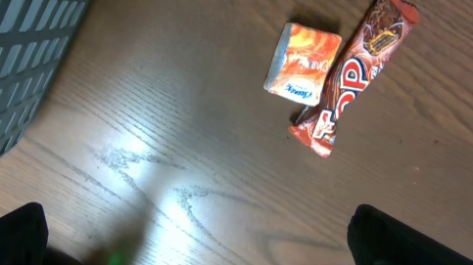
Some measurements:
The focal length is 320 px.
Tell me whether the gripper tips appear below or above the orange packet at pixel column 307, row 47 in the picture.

below

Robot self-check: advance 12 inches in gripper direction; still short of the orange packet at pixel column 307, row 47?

no

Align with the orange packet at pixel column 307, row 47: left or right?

right

